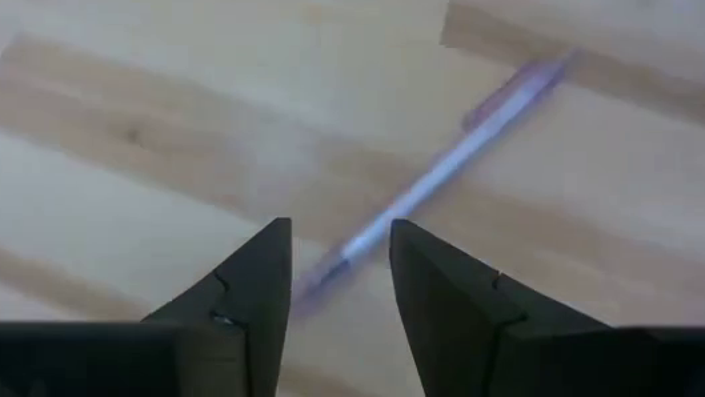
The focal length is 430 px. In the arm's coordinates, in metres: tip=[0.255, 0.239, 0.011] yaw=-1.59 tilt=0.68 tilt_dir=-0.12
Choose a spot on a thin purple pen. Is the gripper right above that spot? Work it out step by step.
Thin purple pen: pixel (447, 171)
Where the gripper would land: (326, 247)
Gap right in the picture: about 0.042 m
Gap up in the picture: about 0.027 m
Picture right, in the arm's axes = (cos(yaw), sin(yaw)) = (cos(-1.59), sin(-1.59)) = (-0.019, -1.000)
Picture up, in the arm's axes = (-sin(yaw), cos(yaw)) = (1.000, -0.019)
Move = gap right * picture right + gap up * picture up = 0.042 * (-0.019, -1.000) + 0.027 * (1.000, -0.019) = (0.026, -0.043) m
Goal = tip + move = (0.255, 0.239) + (0.026, -0.043) = (0.281, 0.196) m
Distance to move = sqrt(0.026^2 + (-0.043)^2) = 0.050 m
Lined up (within 0.02 m)? 0.050 >= 0.02, so no
